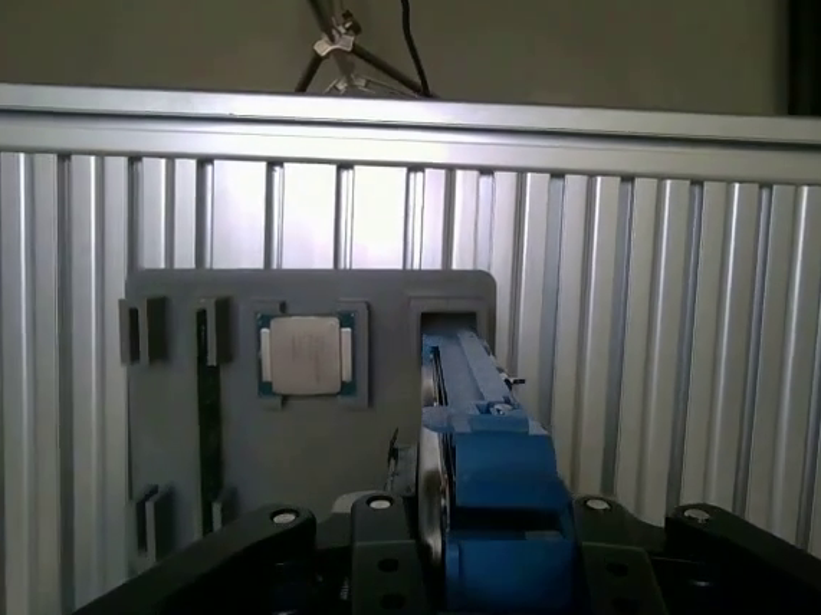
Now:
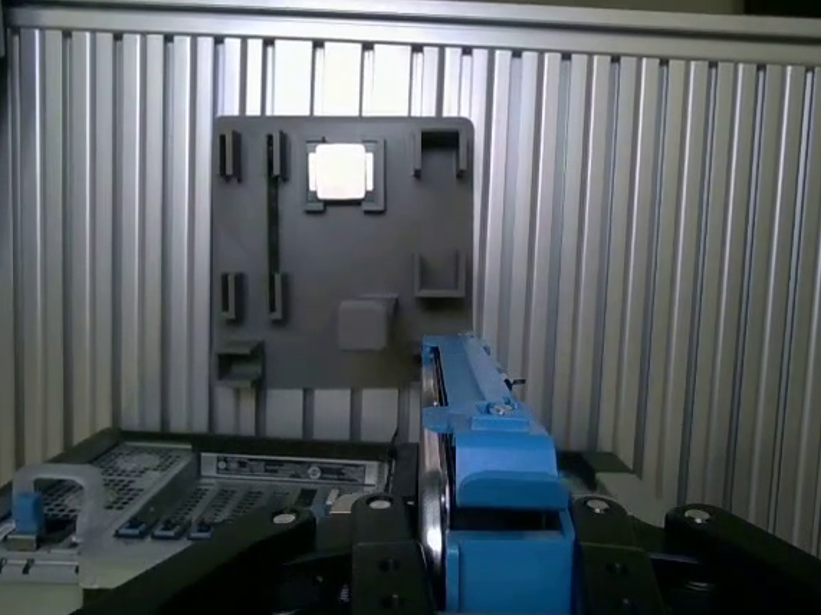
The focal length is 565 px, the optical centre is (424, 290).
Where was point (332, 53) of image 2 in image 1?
[295, 178]
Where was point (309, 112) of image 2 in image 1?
[264, 263]
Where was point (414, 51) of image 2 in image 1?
[412, 171]
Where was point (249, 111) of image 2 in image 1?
[179, 261]
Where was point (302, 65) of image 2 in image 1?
[253, 194]
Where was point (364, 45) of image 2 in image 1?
[340, 165]
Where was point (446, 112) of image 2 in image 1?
[457, 258]
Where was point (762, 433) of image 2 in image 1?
out of view
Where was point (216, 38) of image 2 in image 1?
[131, 157]
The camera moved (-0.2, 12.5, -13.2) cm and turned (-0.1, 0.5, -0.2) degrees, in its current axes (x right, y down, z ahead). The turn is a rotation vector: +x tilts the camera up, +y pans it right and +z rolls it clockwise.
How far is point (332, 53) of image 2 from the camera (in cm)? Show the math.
In image 1: (295, 178)
Lens distortion: small
With the camera's turn undone = (295, 178) rotated by (0.1, -0.5, 0.2) degrees = (290, 176)
Disparity in y = 176 - 53 = 123 px
Pixels from centre = 176 - 290 = -114 px
Depth = (focal length × move down - pixels from centre × move ahead) / disparity = (565 × 12.5 - (-114) × (-13.2)) / 123 = (7062.5 - 1504.8) / 123 = 5557.7 / 123 = 45.2 cm
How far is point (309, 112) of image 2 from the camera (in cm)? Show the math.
In image 1: (264, 263)
Lens distortion: small
With the camera's turn undone = (264, 263) rotated by (0.1, -0.5, 0.2) degrees = (259, 261)
Disparity in y = 261 - 112 = 149 px
Pixels from centre = 261 - 290 = -29 px
Depth = (focal length × move down - pixels from centre × move ahead) / disparity = (565 × 12.5 - (-29) × (-13.2)) / 149 = (7062.5 - 382.8) / 149 = 6679.7 / 149 = 44.8 cm
